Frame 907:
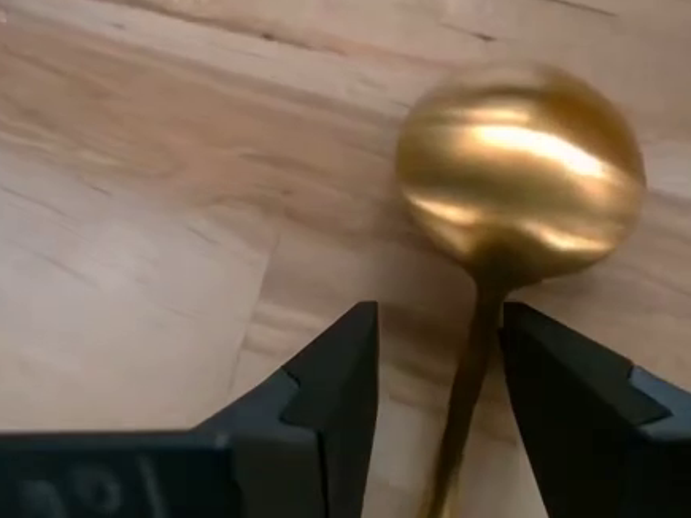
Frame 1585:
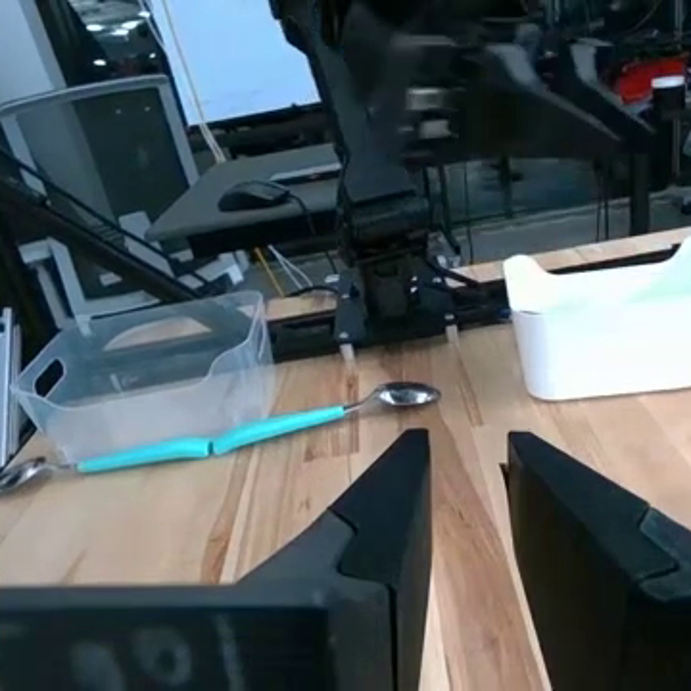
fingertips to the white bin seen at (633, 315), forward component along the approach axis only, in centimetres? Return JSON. {"answer_cm": 34.0}
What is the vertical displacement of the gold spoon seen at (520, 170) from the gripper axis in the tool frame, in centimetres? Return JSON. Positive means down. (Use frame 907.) {"down_cm": -3.2}
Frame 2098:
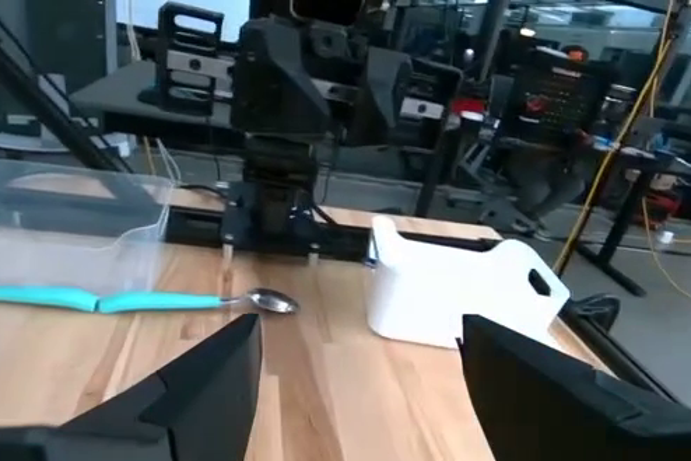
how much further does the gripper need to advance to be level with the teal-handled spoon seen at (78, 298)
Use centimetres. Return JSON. {"answer_cm": 27.3}
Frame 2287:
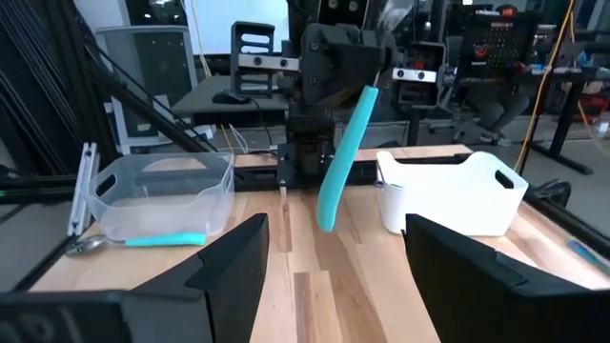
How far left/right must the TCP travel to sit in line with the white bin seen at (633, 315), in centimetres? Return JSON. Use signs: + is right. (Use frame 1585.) {"right_cm": 14.8}
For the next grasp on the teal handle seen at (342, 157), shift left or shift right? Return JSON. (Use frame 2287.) {"answer": "right"}
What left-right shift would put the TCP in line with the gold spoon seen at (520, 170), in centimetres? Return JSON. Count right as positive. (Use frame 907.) {"right_cm": 1.2}
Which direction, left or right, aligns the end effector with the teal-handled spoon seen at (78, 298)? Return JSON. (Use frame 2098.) {"answer": "left"}
